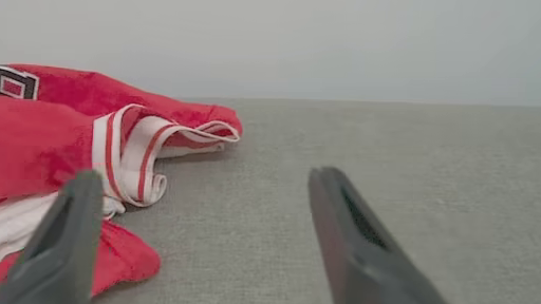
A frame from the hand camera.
(1) The spot at pixel (505,197) and the spot at pixel (237,272): which one is nearer to the camera?
Solution: spot at pixel (237,272)
(2) From this vantage point, how far off is the spot at pixel (368,113), in centimeters?
Solution: 46.1
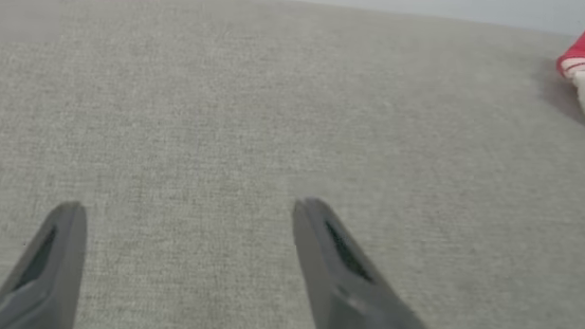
(3) The spot at pixel (86,158) and the spot at pixel (186,50): which one is nearer to the camera?
Solution: spot at pixel (86,158)
(4) From this vantage point, how far off is the spot at pixel (419,120), in centimeters?
Solution: 29.1
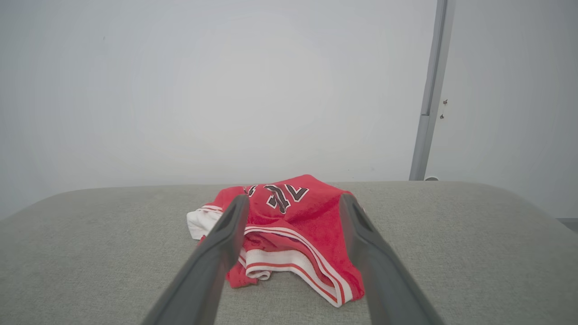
(5) The spot at pixel (266,107) and the spot at pixel (297,206): which one is nearer to the camera?
Solution: spot at pixel (297,206)
(6) From this vantage point, how far off is the spot at pixel (76,160), in centimeters?
Solution: 72.4
